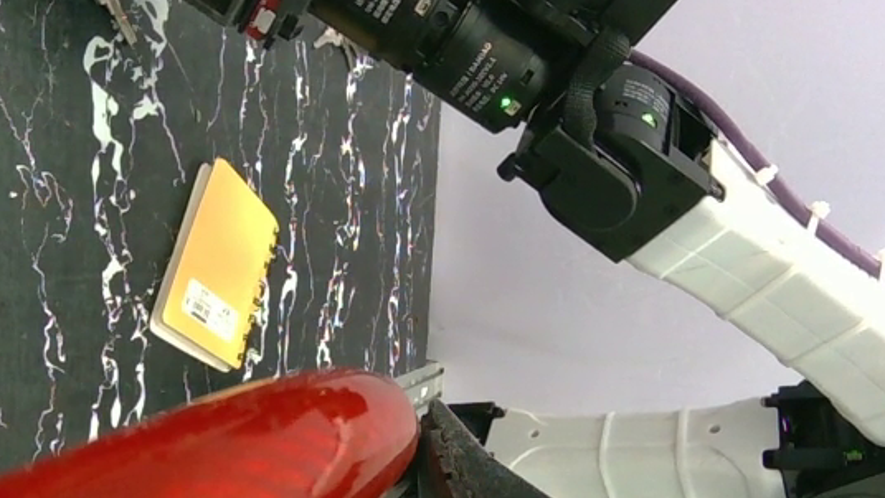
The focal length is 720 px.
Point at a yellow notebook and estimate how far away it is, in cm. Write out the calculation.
Pixel: (212, 287)
Endpoints: (192, 354), (244, 181)
Span in pixels = sqrt((244 - 192)^2 + (354 - 181)^2) = 181 px
True span ≈ 11.1 cm
Depth = focal length * true span / span in pixels = 720 * 11.1 / 181 = 44.2 cm
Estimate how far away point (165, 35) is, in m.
0.371
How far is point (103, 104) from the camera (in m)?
0.335
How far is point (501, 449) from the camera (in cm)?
51.5
